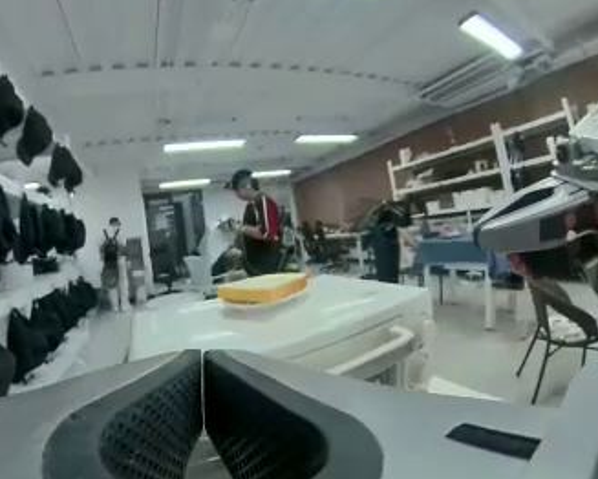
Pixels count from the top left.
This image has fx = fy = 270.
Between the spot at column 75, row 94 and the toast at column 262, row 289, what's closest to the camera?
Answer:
toast at column 262, row 289
